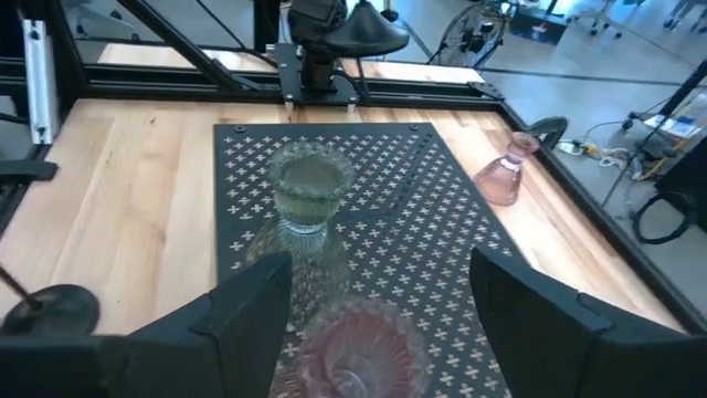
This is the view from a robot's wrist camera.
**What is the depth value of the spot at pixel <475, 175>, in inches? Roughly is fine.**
about 22 in

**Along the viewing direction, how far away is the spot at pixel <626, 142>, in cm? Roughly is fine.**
about 253 cm

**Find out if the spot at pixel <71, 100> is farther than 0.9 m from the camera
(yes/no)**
no

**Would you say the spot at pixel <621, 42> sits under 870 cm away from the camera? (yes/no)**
yes

